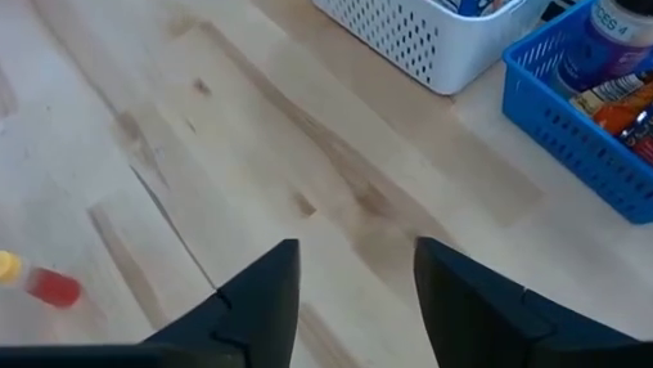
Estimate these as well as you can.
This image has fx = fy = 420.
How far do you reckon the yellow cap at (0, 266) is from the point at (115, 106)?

171 millimetres

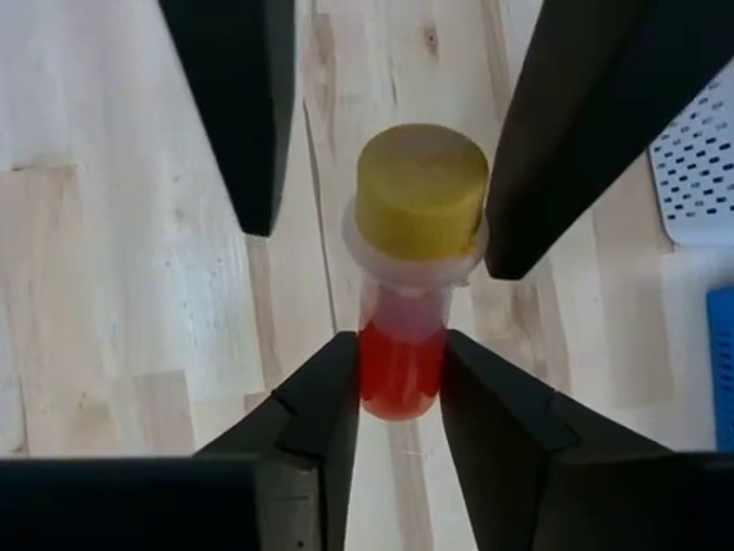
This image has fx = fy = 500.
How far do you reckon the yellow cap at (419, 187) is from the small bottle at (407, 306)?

24 millimetres

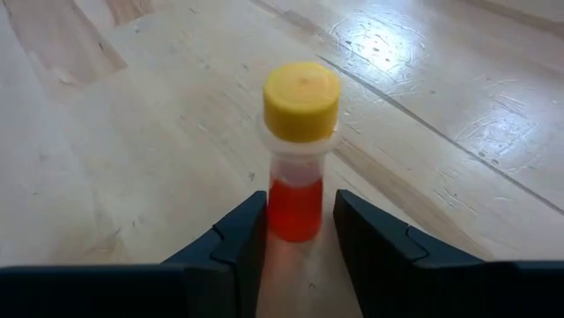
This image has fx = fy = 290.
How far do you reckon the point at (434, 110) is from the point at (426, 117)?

6 millimetres

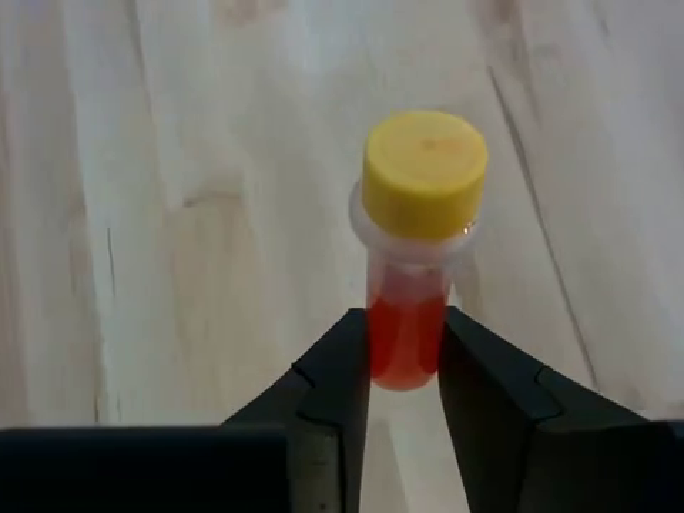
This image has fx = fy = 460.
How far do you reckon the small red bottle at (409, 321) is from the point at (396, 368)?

16 millimetres

